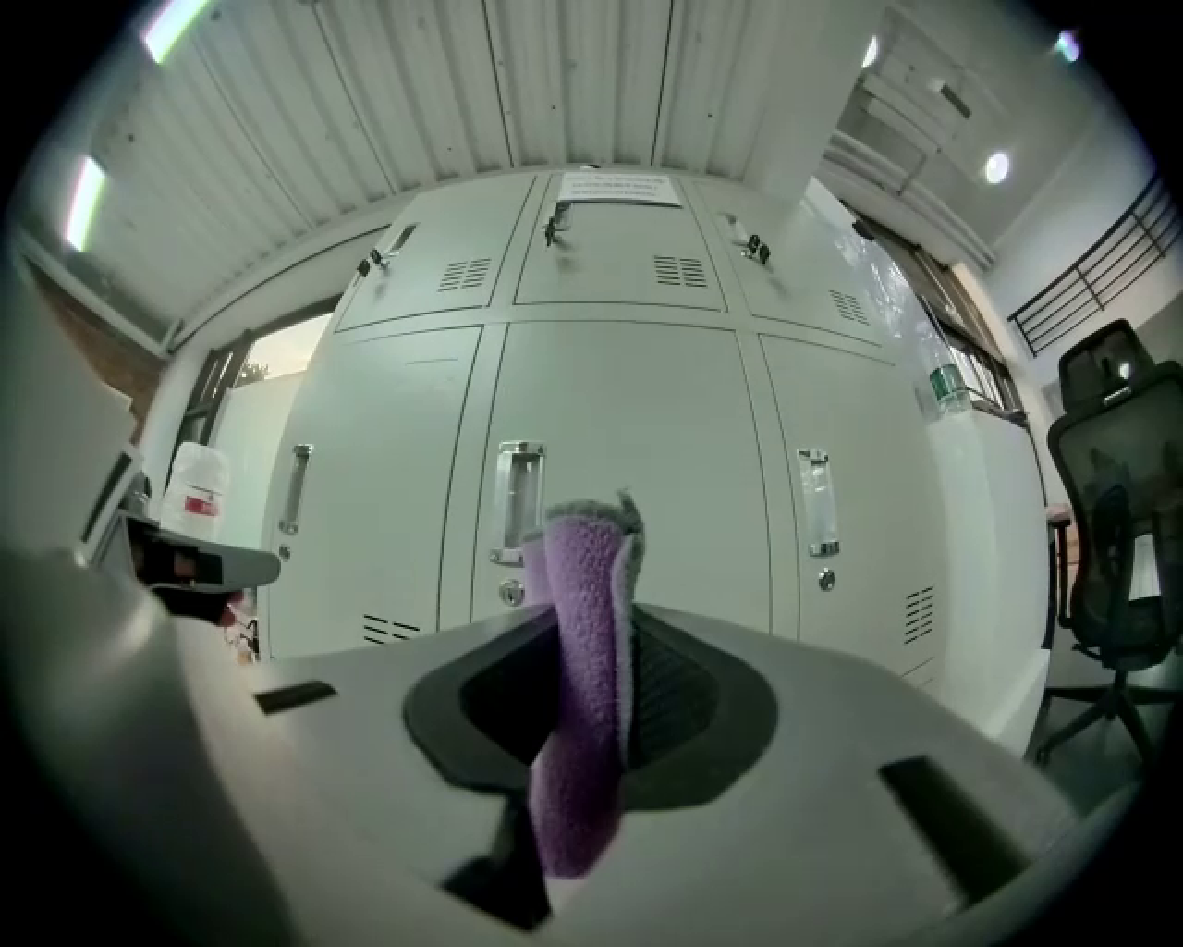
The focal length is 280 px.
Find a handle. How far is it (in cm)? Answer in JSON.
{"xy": [520, 459], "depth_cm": 24.5}
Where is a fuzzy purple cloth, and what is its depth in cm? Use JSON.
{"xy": [594, 544], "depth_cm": 9.4}
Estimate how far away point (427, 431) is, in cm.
25.3
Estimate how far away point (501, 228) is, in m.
0.347
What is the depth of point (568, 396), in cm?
26.1
